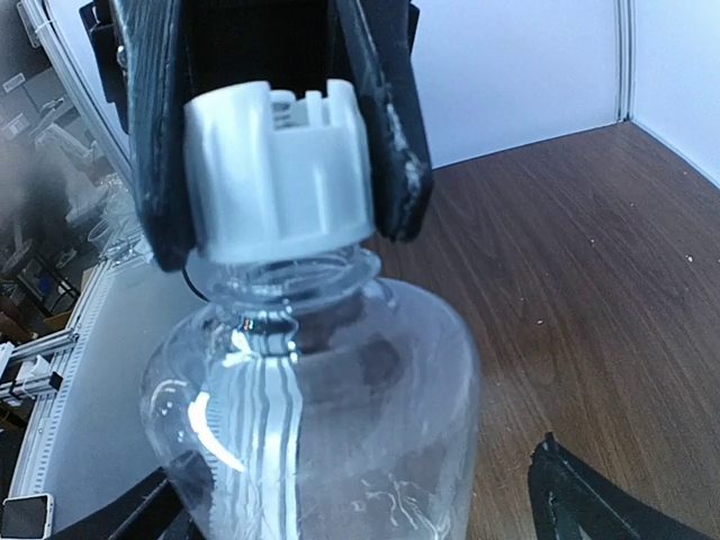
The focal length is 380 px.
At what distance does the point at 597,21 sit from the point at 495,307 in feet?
1.999

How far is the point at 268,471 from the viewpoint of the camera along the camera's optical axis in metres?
0.052

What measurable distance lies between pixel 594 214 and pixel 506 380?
11.40 inches

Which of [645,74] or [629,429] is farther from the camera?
[645,74]

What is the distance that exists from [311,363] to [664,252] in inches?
20.39

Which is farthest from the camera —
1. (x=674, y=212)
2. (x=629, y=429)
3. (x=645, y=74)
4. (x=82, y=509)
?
(x=645, y=74)

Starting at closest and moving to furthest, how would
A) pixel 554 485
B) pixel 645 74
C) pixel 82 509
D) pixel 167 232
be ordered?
pixel 167 232 < pixel 554 485 < pixel 82 509 < pixel 645 74

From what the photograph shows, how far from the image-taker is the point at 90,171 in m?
1.033

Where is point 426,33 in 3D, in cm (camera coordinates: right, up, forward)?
(10.1, 38.5, 54.1)

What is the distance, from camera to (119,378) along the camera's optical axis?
50.3 centimetres

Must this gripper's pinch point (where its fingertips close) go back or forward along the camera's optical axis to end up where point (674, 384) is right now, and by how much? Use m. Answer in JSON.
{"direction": "forward", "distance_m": 0.190}

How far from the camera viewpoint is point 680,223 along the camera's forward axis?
1.350 feet

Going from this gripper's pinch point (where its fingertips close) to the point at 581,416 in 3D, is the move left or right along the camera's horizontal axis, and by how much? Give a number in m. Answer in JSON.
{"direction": "right", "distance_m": 0.201}

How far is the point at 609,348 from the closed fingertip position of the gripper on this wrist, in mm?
354

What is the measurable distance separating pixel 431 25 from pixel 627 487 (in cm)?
66.8

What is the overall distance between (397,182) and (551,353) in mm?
370

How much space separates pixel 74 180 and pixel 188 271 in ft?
2.696

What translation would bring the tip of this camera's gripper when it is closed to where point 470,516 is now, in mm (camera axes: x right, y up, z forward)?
(89, -159, 179)

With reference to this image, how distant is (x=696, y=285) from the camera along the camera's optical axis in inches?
13.44

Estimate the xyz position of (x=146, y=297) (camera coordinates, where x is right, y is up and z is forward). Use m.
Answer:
(-0.409, -0.056, 0.634)

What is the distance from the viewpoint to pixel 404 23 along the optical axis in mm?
63

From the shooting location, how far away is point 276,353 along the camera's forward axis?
0.057 meters

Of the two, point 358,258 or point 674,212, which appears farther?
point 674,212

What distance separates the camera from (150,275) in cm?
68.3

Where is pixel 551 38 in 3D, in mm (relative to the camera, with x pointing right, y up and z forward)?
(343, 421, 557)

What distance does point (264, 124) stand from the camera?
4.9 cm
